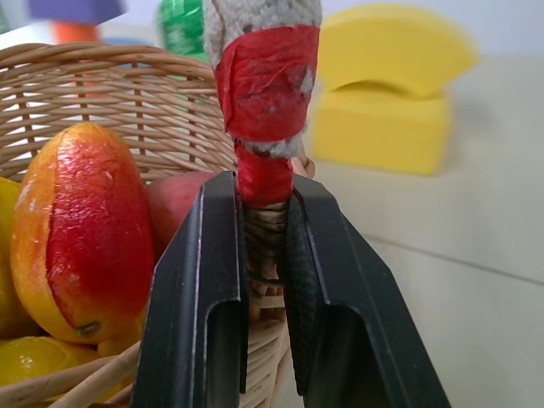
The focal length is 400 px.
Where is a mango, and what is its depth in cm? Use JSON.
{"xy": [80, 247], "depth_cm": 13.0}
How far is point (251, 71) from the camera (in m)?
0.06
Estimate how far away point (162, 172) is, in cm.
24.1
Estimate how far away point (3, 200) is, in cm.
17.0
